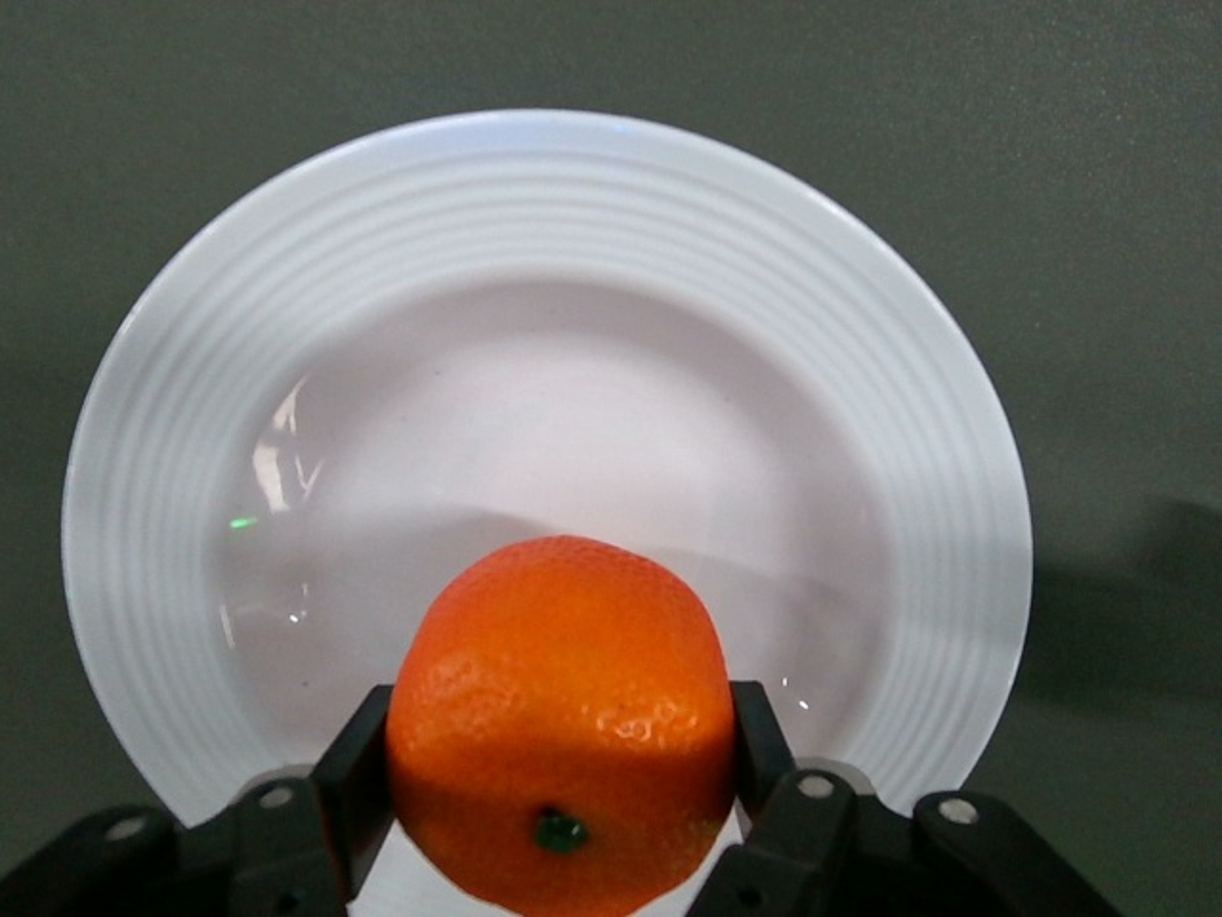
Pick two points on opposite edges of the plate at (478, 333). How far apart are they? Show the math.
Actual size ≈ 20.9 cm
Edges: (69, 472), (1014, 454)
Size in pixels = sqrt((1014 - 69)^2 + (472 - 454)^2) = 945 px
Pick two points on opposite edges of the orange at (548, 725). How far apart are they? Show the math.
Actual size ≈ 6.1 cm
Edges: (386, 725), (732, 725)
Size in pixels = 732 - 386 = 346 px
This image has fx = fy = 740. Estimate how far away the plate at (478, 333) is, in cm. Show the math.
Depth = focal length * actual size / size in pixels = 740 * 20.9 / 945 = 16.4 cm
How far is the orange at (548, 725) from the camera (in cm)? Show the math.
Depth = focal length * actual size / size in pixels = 740 * 6.1 / 346 = 13.0 cm
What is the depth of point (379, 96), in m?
0.169
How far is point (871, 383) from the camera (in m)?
0.159
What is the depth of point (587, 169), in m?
0.146
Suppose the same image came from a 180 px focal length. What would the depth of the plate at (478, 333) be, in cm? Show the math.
Depth = focal length * actual size / size in pixels = 180 * 20.9 / 945 = 4.0 cm
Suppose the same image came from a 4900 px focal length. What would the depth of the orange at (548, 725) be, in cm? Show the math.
Depth = focal length * actual size / size in pixels = 4900 * 6.1 / 346 = 86.4 cm
